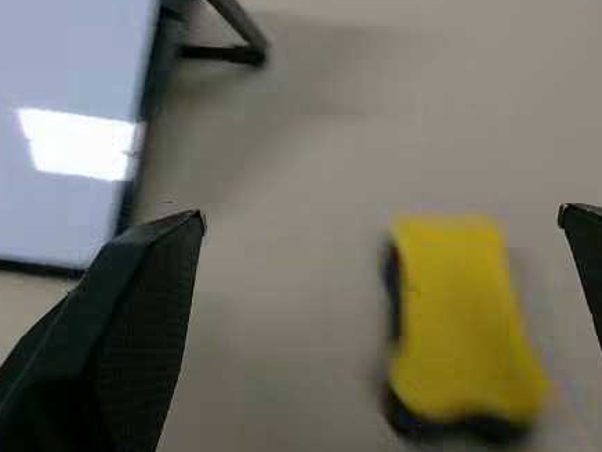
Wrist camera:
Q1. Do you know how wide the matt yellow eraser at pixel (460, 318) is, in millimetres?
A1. about 40 millimetres

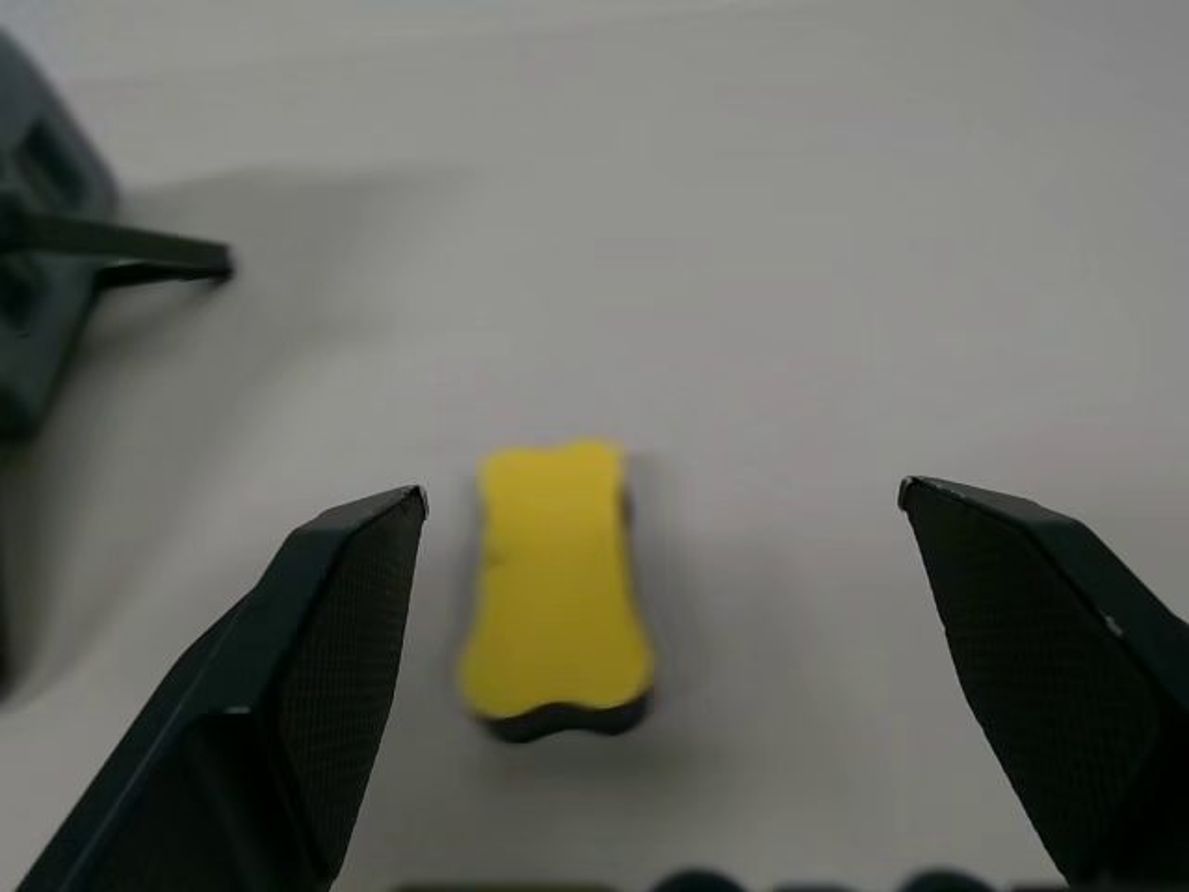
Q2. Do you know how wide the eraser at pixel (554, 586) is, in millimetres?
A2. about 31 millimetres

